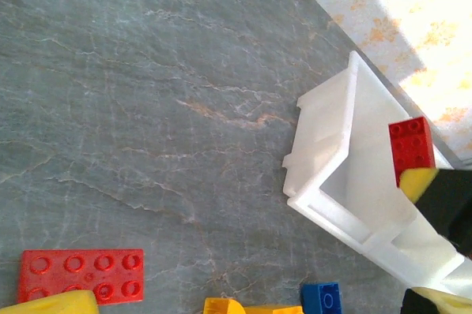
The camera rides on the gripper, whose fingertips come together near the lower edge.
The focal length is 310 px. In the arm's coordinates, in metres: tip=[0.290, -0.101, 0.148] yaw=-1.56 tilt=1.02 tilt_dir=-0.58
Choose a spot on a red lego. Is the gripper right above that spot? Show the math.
Red lego: at (109, 272)
Going straight down, the gripper lands at: (114, 302)
Offset right in the image: about -0.006 m
Offset up in the image: about 0.016 m
Image right, in the arm's axes = (cos(yaw), sin(yaw)) = (cos(-1.56), sin(-1.56)) = (0.011, -1.000)
Image up, in the arm's axes = (-sin(yaw), cos(yaw)) = (1.000, 0.011)
Move = offset right * image right + offset up * image up = -0.006 * (0.011, -1.000) + 0.016 * (1.000, 0.011) = (0.016, 0.006) m
Goal = tip + move = (0.290, -0.101) + (0.016, 0.006) = (0.306, -0.095) m
Distance to move = sqrt(0.016^2 + 0.006^2) = 0.017 m
Lined up (within 0.02 m)? 0.017 < 0.02, so yes
